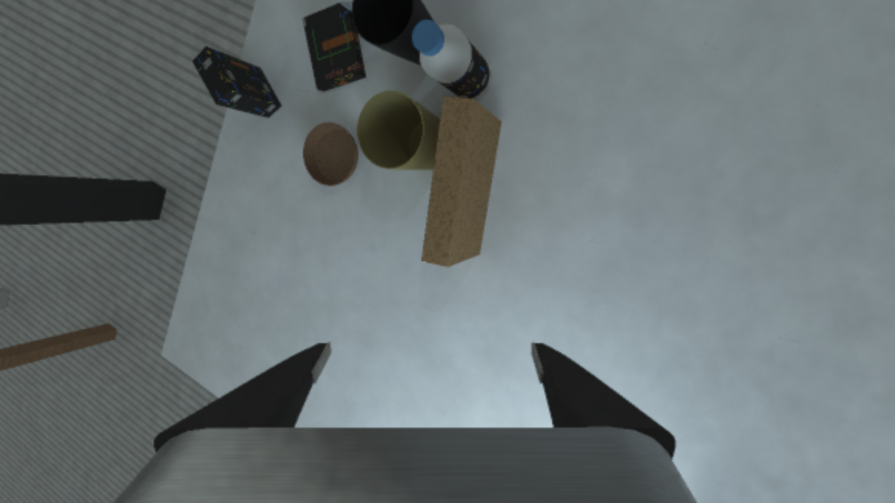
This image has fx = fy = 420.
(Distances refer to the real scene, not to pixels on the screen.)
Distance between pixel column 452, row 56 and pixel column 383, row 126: 14cm
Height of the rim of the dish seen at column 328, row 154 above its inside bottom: 2cm
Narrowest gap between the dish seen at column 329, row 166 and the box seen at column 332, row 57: 5cm
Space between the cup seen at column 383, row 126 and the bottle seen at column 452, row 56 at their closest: 3cm
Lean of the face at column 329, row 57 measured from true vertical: 90°
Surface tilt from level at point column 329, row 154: 0°
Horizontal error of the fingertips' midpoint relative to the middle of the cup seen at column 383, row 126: 23cm
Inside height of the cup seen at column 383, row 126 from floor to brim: 12cm
